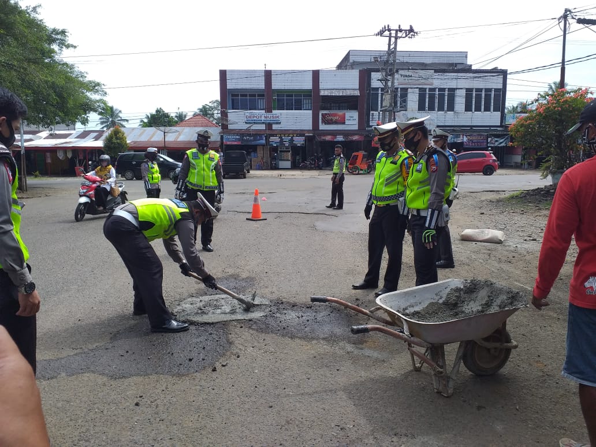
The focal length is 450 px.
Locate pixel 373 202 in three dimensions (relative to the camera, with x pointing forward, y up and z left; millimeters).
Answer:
(5582, 253, -938)

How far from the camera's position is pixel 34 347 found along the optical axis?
2.74m

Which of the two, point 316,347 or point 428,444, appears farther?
point 316,347

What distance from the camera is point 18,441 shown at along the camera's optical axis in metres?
0.90

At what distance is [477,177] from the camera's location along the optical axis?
26.6 meters

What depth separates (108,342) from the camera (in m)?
4.16

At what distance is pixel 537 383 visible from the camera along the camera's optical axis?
343cm

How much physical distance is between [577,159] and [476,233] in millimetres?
7158

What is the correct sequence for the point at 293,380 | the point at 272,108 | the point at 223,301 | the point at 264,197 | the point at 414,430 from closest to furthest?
the point at 414,430 < the point at 293,380 < the point at 223,301 < the point at 264,197 < the point at 272,108

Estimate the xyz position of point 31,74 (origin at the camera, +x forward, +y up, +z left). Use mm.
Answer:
(16594, 5457, 9781)

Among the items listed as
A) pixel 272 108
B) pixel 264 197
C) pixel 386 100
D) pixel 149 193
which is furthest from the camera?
pixel 272 108

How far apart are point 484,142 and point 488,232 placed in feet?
116

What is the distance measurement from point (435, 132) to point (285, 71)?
34.7m

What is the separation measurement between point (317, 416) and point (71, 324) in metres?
2.91

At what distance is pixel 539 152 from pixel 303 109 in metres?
28.2

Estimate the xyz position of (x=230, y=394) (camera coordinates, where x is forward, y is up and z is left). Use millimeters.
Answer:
(3291, -1242, 490)

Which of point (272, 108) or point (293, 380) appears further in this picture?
point (272, 108)

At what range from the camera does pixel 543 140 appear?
1369cm

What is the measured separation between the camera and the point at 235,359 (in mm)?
3814

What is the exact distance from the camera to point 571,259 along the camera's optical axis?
23.6 ft

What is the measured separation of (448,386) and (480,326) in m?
0.50

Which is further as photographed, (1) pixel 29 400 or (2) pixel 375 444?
(2) pixel 375 444

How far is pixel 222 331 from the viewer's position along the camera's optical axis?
14.3ft
